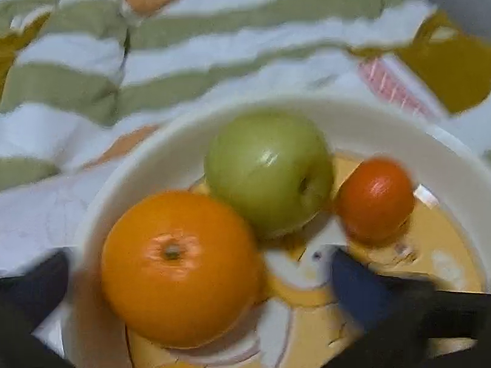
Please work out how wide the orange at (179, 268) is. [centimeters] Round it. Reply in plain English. 6 cm, roughly.
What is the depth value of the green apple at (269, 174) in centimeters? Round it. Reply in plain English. I'd say 17 cm.
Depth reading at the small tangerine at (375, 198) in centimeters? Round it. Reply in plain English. Somewhere near 18 cm.
